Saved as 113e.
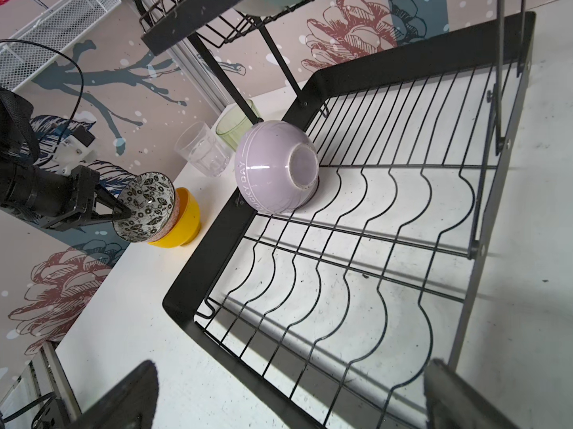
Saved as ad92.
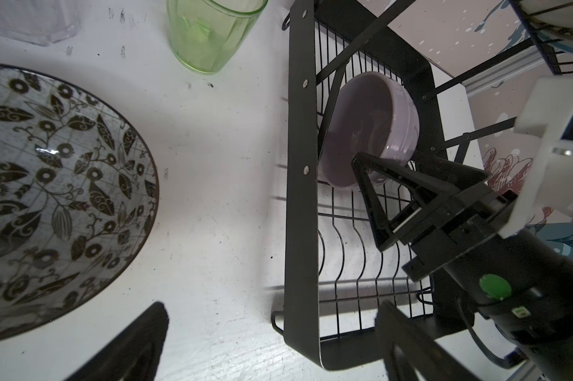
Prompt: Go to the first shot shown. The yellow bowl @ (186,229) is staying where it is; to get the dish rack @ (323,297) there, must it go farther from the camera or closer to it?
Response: farther

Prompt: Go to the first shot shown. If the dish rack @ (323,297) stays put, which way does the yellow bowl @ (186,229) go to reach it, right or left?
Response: right

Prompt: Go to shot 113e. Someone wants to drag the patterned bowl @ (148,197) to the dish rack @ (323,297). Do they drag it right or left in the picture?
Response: right

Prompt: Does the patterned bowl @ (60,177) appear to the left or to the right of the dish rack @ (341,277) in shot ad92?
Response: left

